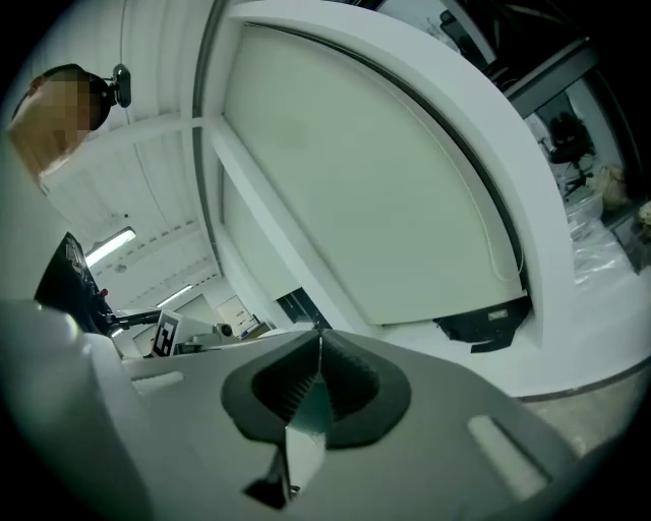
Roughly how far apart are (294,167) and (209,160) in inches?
50.10

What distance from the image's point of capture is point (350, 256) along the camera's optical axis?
68.5 centimetres

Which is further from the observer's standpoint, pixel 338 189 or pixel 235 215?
pixel 235 215

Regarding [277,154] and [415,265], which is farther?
[277,154]

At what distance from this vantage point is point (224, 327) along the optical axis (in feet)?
0.489

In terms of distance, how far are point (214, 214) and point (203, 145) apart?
1.113m

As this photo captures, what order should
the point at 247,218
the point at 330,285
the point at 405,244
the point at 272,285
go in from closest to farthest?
the point at 405,244 < the point at 330,285 < the point at 247,218 < the point at 272,285

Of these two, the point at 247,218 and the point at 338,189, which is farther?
the point at 247,218

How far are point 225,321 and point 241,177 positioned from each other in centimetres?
491.3

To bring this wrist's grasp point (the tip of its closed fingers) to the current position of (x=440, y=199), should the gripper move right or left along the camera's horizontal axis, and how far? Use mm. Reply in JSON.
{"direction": "right", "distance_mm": 332}

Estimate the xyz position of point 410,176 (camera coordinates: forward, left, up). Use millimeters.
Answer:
(385, -249, 229)

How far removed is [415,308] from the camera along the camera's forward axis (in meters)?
0.563

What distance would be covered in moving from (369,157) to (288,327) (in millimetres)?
2285

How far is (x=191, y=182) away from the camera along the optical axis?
4.351 ft

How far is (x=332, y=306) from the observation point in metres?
0.781

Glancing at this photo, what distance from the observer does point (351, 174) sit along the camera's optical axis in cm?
50.3

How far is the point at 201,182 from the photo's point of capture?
4.847 ft

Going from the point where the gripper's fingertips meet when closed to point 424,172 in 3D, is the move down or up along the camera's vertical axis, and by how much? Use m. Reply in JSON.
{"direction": "up", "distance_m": 0.283}

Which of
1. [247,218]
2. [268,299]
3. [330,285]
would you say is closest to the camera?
[330,285]

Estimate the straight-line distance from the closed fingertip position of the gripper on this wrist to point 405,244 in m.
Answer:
0.482

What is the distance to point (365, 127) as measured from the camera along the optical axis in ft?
1.282

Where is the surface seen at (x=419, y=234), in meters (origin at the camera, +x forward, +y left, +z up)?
(0.441, -0.301, 0.066)

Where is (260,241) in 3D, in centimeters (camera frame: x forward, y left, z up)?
(141.9, 62.0, 13.1)

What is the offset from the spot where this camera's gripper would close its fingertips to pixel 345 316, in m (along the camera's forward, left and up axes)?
(0.654, -0.113, -0.268)

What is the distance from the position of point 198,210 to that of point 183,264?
6.339 feet

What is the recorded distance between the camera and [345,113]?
401 mm

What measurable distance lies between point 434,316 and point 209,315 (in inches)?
231.36
